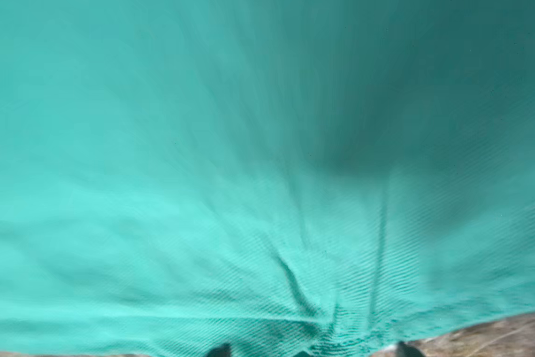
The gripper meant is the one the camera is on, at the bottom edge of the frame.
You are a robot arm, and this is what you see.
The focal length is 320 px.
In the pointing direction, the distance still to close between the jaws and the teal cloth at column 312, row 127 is 4.2 cm.
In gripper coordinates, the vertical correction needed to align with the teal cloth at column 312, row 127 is 5.3 cm up.
